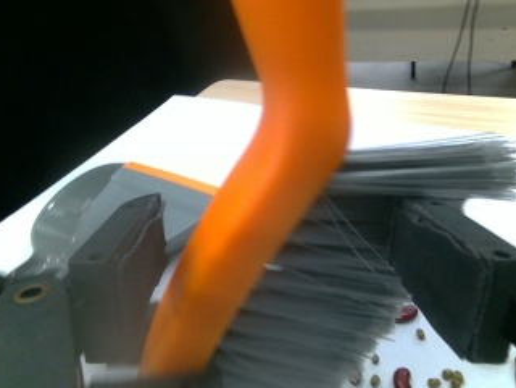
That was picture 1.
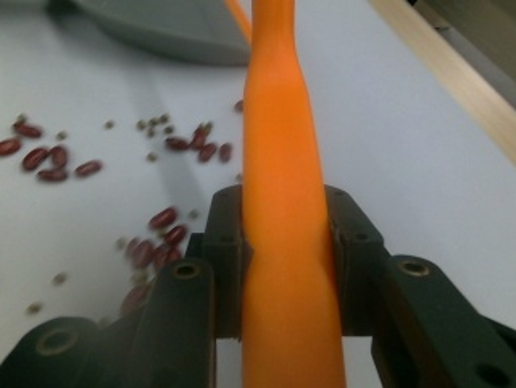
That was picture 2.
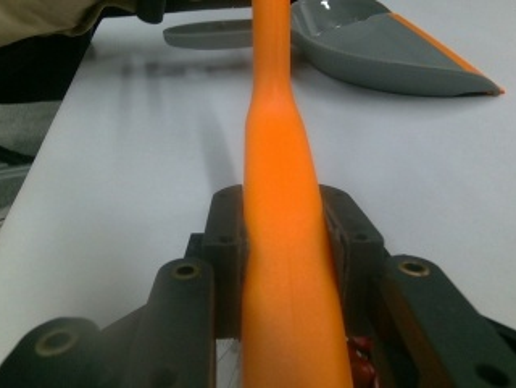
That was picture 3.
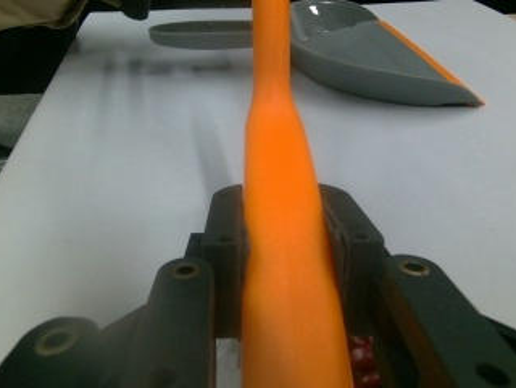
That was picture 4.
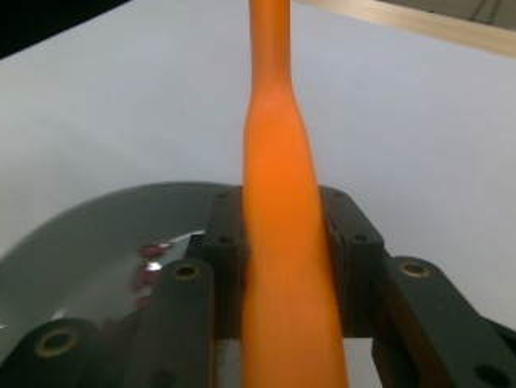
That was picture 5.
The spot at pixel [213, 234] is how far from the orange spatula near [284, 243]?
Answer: 0.018 m.
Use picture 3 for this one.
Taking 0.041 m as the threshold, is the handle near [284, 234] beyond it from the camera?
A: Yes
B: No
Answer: A
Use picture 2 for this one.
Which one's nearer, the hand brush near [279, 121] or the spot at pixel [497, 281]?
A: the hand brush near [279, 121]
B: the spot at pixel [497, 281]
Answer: A
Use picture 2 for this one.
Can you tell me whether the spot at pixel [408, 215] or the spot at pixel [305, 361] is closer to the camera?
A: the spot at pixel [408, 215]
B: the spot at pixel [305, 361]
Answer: B
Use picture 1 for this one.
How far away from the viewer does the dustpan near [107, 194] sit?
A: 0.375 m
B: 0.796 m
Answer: A
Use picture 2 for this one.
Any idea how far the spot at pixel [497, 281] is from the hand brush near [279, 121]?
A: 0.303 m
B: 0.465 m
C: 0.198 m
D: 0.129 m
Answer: C
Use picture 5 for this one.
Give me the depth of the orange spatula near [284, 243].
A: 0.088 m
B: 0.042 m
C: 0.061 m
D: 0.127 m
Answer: A
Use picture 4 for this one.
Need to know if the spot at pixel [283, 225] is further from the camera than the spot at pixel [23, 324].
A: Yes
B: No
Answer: B
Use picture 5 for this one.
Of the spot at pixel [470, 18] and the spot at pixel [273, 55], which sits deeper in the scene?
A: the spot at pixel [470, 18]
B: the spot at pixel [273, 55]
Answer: A
